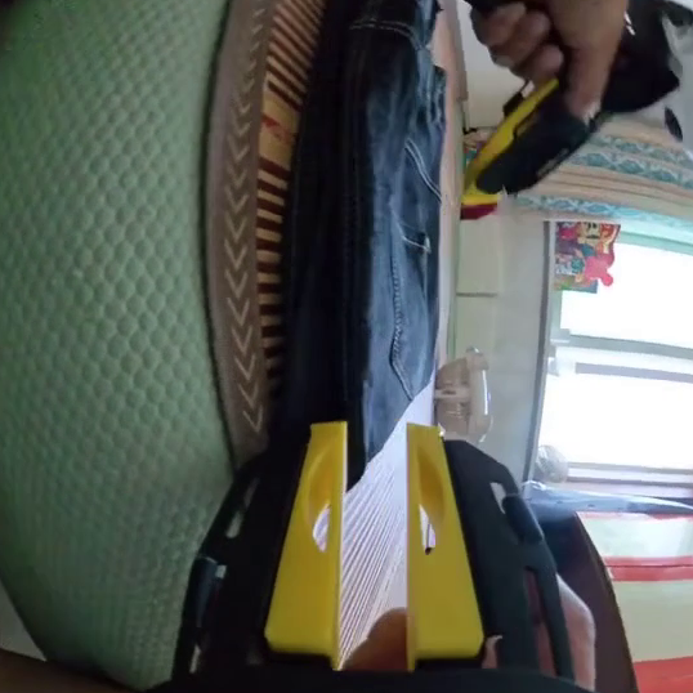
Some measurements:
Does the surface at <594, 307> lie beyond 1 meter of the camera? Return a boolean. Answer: true
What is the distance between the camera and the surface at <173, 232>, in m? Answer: 0.17
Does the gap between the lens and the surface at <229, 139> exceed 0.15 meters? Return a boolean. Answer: true
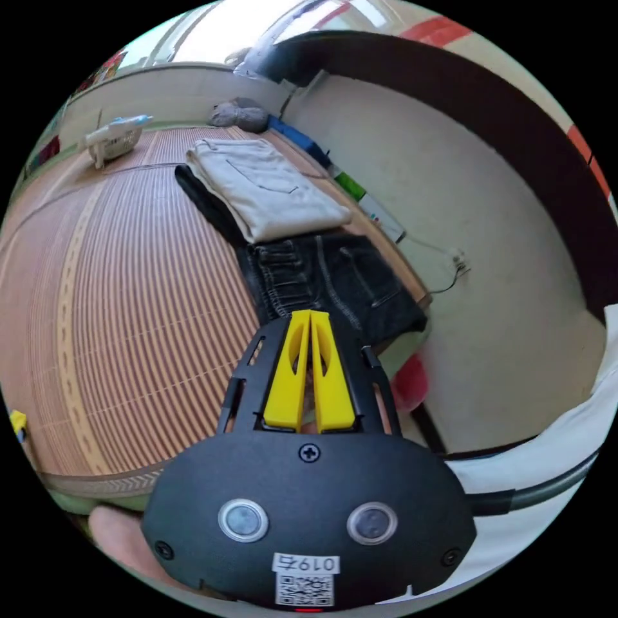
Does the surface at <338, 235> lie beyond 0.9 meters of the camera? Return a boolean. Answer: false
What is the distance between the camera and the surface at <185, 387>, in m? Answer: 0.23
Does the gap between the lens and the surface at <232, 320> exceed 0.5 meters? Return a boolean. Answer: false
